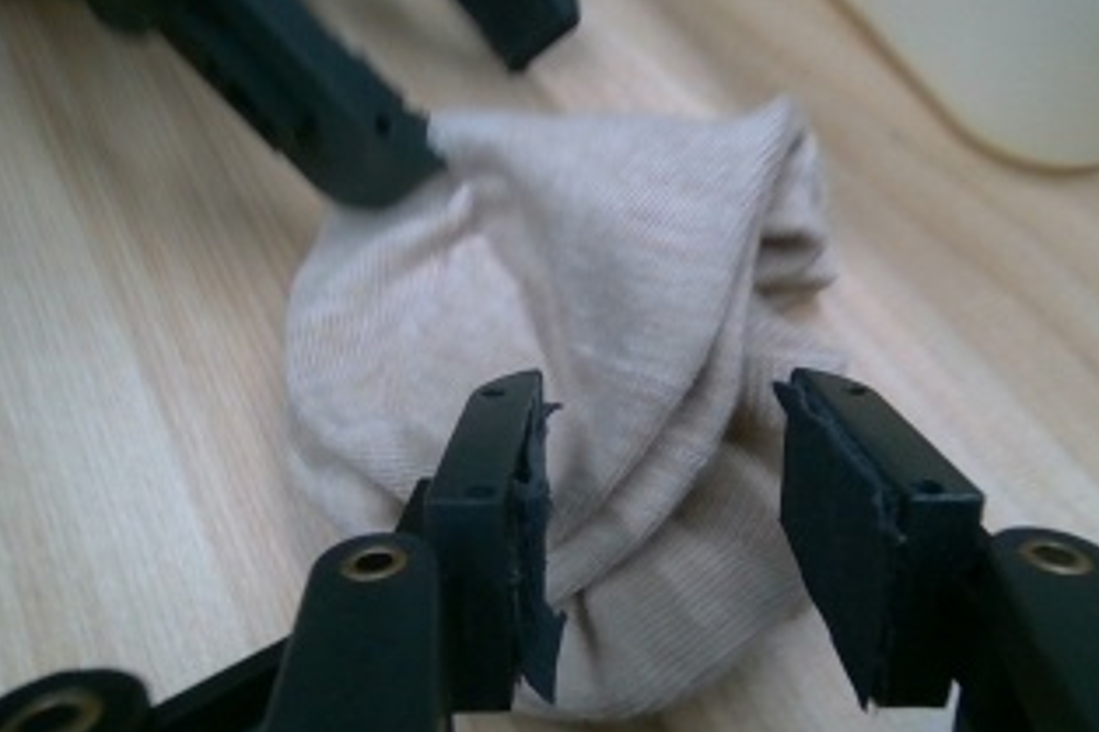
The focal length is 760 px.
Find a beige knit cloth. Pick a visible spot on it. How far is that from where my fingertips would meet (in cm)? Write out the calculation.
Where the fingertips would meet: pixel (660, 422), depth ≈ 11.2 cm
Beige knit cloth: pixel (600, 257), depth ≈ 9.6 cm
Forward = object depth - fingertip depth = 9.6 - 11.2 = -1.6 cm
Right of the fingertips ≈ -0.9 cm
Down from the fingertips ≈ -2.2 cm
Distance = √(forward² + right² + down²) = √((-1.6)² + (-0.9)² + (-2.2)²) = 2.9 cm
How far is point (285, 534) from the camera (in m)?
0.120
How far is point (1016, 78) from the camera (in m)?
0.142
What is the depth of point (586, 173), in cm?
10.0
